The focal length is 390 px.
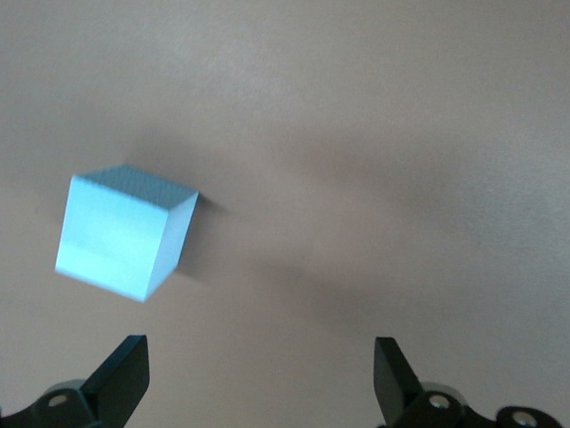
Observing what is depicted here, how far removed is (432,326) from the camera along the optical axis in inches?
11.31

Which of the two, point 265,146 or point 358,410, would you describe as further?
point 358,410

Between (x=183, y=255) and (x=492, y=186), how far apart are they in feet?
0.737

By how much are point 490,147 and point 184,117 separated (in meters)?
0.207

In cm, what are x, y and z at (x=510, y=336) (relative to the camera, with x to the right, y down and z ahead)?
(16.8, 9.1, 28.4)

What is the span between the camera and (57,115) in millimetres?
272

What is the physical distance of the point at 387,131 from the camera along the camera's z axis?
0.840 ft

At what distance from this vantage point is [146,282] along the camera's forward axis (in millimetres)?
232

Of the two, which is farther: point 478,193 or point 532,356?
point 532,356

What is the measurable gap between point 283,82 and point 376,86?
0.061 m

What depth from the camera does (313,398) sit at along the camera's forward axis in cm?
31.2

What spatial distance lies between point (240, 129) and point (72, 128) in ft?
0.399

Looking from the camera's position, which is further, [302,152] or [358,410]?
[358,410]

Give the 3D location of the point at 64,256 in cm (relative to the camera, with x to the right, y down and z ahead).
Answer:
(-13.4, 2.6, 23.2)

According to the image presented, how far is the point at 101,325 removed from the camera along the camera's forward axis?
0.311 metres

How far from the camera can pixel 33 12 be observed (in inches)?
10.06

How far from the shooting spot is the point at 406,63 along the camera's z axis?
24.5 centimetres

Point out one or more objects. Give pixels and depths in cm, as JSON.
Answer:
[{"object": "loose blue cube", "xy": [124, 233], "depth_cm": 22.5}]
